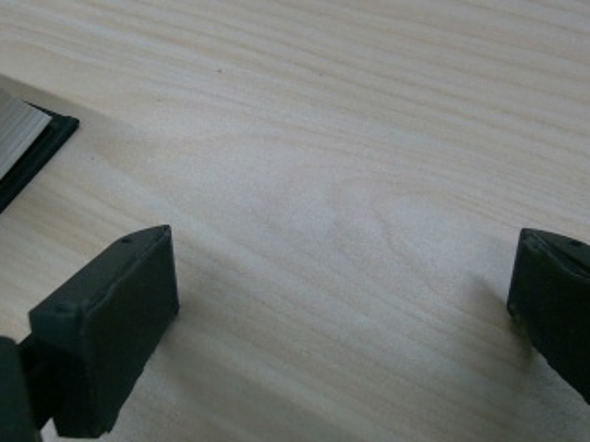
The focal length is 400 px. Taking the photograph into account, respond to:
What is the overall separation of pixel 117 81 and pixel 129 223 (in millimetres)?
58

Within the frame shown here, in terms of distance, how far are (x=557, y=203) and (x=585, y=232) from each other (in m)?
0.011

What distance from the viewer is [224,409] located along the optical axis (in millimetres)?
90

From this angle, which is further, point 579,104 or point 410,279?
point 579,104

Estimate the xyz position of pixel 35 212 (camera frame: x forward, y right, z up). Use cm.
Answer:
(11.6, -7.4, 0.2)

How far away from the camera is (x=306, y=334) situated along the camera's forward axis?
0.319 feet

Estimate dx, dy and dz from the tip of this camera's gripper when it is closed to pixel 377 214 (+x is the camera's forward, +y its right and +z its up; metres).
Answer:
(0.000, 0.011, 0.008)

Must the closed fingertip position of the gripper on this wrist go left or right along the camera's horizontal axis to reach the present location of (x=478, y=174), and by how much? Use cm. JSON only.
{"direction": "right", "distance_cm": 4.3}

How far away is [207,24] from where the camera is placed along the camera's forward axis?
6.02 inches

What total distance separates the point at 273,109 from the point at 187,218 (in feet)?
0.153

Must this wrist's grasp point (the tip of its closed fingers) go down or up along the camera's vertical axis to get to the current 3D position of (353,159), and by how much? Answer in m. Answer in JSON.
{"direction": "up", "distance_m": 0.025}

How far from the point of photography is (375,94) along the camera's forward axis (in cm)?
13.4

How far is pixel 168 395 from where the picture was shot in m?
0.092

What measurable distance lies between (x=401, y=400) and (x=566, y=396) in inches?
1.49

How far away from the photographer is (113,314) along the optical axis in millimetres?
64

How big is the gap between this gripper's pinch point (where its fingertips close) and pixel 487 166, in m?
0.052

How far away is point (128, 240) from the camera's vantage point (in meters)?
0.080

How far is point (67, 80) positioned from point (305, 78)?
0.272ft

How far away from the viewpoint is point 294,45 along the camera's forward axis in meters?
0.146

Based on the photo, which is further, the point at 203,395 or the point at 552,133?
the point at 552,133

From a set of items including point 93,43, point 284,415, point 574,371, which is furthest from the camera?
point 93,43

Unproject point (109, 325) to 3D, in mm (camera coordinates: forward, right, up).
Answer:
(63, -29, -16)

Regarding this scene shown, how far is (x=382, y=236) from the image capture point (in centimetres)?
10.9

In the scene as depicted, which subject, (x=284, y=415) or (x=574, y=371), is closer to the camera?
(x=574, y=371)

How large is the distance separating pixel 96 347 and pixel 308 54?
0.120 metres

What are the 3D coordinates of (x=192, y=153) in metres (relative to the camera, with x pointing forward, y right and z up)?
(0.124, -0.031, 0.021)

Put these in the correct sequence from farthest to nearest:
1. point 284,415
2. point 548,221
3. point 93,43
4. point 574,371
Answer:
1. point 93,43
2. point 548,221
3. point 284,415
4. point 574,371
